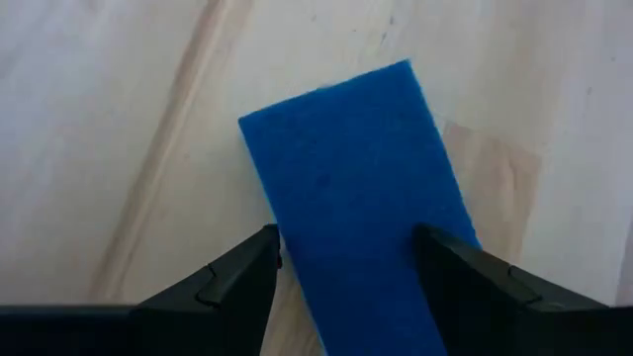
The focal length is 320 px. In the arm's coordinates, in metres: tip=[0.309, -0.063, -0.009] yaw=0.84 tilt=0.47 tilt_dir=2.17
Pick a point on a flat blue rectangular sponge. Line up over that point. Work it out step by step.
Flat blue rectangular sponge: pixel (358, 203)
Spot straight below the gripper: (348, 236)
Offset right in the image ≈ 0.002 m
Offset up in the image ≈ 0.011 m
Image right, in the arm's axes = (cos(yaw), sin(yaw)) = (cos(0.84), sin(0.84)) = (0.667, 0.745)
Image up, in the arm's axes = (-sin(yaw), cos(yaw)) = (-0.745, 0.667)
Move = offset right × image right + offset up × image up = 0.002 × (0.667, 0.745) + 0.011 × (-0.745, 0.667) = (-0.007, 0.009) m
Goal = tip + move = (0.309, -0.063) + (-0.007, 0.009) = (0.302, -0.054) m
Length of the move = √((-0.007)² + 0.009²) = 0.011 m
Lined up already (within 0.02 m)? 0.011 < 0.02, so yes
